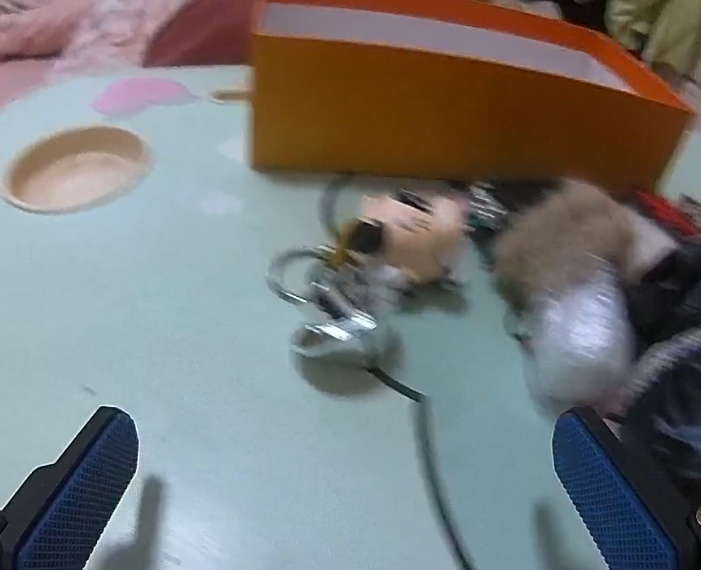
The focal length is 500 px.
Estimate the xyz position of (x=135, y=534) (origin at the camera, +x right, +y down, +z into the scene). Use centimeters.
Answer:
(-5.5, 6.5, 11.1)

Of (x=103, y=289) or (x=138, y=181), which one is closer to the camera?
(x=103, y=289)

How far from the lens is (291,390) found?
152mm

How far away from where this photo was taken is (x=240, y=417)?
14.2 centimetres

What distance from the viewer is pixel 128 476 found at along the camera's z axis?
0.105m

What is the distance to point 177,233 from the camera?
193 millimetres

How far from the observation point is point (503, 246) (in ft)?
0.588

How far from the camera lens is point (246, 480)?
0.128m

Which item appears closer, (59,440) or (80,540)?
(80,540)

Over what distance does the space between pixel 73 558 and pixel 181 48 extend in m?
0.341

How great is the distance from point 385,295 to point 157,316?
77 mm

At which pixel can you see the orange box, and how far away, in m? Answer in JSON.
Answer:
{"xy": [451, 96], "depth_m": 0.195}

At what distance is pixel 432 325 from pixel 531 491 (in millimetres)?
68

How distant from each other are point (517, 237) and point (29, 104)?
288 millimetres

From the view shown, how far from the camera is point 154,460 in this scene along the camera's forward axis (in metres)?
0.127

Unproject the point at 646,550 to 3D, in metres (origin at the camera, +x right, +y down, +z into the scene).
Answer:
(0.049, 0.044, 0.065)

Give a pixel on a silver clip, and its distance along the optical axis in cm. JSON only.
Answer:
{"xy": [337, 316], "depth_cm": 15.8}

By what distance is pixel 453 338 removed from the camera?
0.175m

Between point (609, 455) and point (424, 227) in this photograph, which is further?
point (424, 227)
